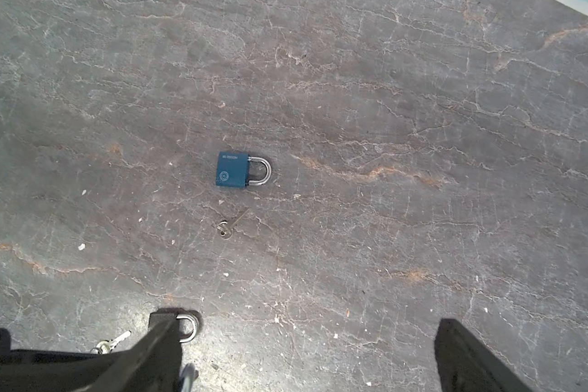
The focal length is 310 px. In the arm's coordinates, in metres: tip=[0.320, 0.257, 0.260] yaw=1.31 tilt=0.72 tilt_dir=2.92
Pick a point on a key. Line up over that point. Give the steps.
Key: at (227, 227)
Spot straight below the gripper: (313, 279)
Error right in the picture: about -0.096 m
Error up in the picture: about 0.053 m
Picture right, in the arm's axes = (cos(yaw), sin(yaw)) = (cos(1.31), sin(1.31)) = (0.258, 0.966)
Picture up, in the arm's axes = (-sin(yaw), cos(yaw)) = (-0.966, 0.258)
Move = error right * picture right + error up * picture up = -0.096 * (0.258, 0.966) + 0.053 * (-0.966, 0.258) = (-0.076, -0.079) m
Goal = tip + move = (0.320, 0.257) + (-0.076, -0.079) = (0.244, 0.178) m
Distance to move = sqrt((-0.076)^2 + (-0.079)^2) = 0.110 m
Lined up to begin with (within 0.02 m)? 0.110 >= 0.02, so no
